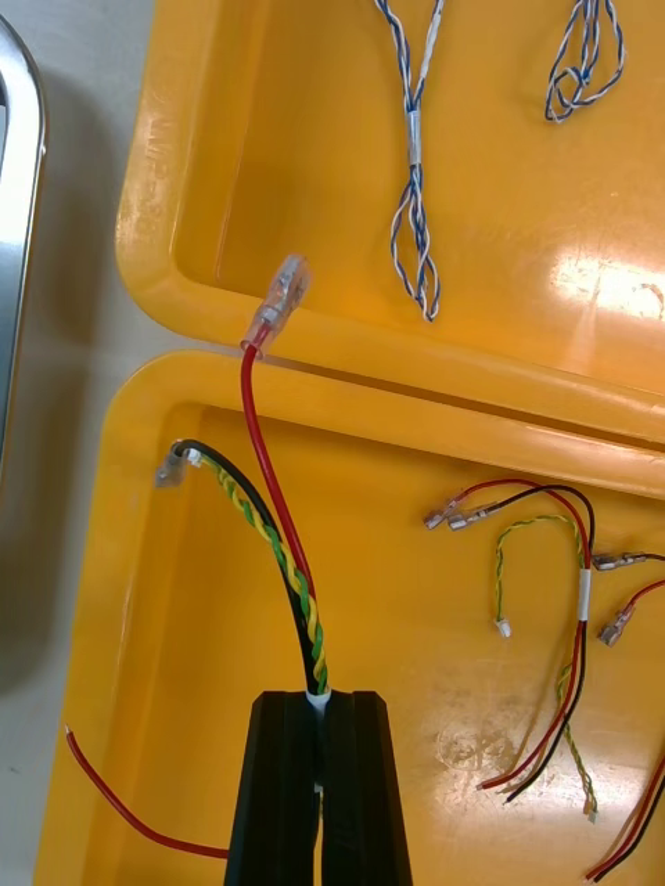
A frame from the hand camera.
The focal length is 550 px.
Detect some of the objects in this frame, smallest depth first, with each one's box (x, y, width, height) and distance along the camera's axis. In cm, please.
- yellow plastic tray: [116, 0, 549, 443]; 20.5 cm
- blue white twisted cable: [374, 0, 71, 323]; 20.8 cm
- blue white twisted cable: [544, 0, 82, 123]; 20.9 cm
- yellow plastic tray: [36, 353, 629, 533]; 23.4 cm

